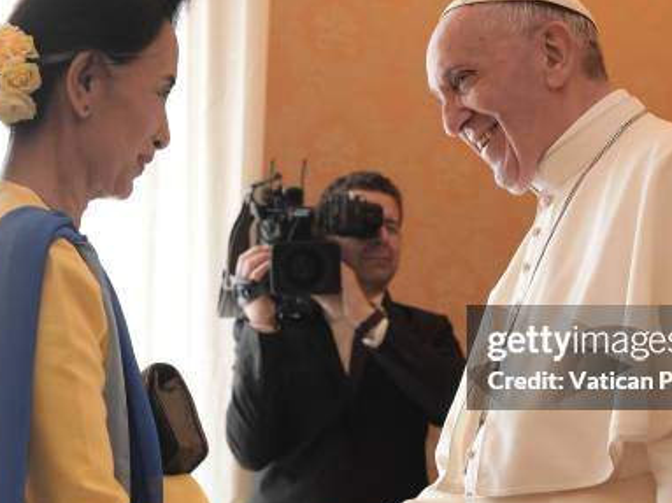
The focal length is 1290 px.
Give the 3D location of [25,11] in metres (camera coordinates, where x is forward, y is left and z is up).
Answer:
(1.93, 0.46, 0.36)

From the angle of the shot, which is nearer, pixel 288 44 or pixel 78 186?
pixel 78 186

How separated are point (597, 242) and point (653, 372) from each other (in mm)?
257

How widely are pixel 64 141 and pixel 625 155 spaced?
88cm

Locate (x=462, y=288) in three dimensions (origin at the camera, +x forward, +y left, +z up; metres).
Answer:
(4.30, -0.42, -0.12)

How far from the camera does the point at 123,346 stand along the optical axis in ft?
6.00

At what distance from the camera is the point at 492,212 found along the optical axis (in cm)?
436

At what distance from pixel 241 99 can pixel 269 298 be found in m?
0.78

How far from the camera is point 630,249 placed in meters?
1.93

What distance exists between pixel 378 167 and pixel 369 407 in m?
1.11

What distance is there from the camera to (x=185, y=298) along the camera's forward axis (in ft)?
12.1

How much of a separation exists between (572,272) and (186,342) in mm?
1824

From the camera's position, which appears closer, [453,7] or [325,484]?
[453,7]

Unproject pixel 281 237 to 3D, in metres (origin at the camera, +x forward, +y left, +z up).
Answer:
(3.18, 0.13, 0.03)

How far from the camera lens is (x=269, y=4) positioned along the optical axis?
394 centimetres

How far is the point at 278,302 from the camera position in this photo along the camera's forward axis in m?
3.29

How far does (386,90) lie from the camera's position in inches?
166

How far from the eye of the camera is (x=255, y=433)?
10.6ft

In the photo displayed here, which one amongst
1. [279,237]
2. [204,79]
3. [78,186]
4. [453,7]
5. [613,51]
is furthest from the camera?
[613,51]

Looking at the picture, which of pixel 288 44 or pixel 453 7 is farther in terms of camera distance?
pixel 288 44

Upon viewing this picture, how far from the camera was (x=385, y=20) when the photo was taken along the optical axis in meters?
4.25

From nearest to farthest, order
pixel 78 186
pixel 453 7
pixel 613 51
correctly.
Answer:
pixel 78 186 → pixel 453 7 → pixel 613 51

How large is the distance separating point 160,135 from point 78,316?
41 cm
